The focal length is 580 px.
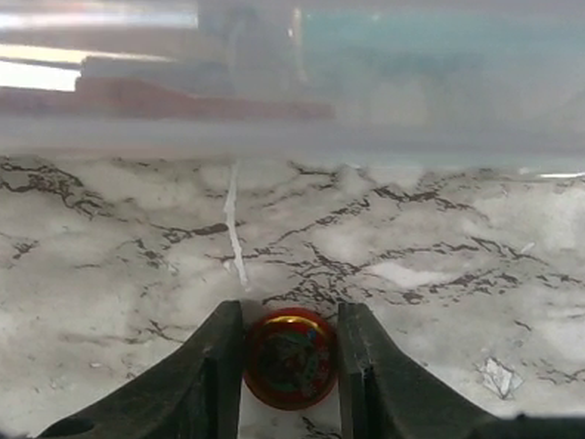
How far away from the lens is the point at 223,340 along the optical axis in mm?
113

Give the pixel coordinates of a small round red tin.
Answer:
[291, 358]

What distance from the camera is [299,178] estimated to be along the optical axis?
0.498 feet

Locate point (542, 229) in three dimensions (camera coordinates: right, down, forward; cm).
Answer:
(6.5, 0.3, 14.8)

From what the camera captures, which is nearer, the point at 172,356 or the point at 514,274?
the point at 172,356

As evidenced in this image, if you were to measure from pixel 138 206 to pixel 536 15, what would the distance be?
0.10 m

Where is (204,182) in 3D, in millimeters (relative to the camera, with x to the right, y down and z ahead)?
(-23, -9, 153)

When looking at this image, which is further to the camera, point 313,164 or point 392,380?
point 313,164

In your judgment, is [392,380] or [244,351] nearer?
[392,380]

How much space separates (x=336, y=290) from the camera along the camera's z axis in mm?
152

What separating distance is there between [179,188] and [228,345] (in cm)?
5.5

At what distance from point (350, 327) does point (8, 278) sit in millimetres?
96

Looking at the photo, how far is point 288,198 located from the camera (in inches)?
5.99

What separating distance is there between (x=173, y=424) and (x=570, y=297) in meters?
0.12

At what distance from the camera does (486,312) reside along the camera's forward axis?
0.15 meters

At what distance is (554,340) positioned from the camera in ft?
0.49

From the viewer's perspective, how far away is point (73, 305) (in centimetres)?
15.7

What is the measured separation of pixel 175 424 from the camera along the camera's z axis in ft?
0.25
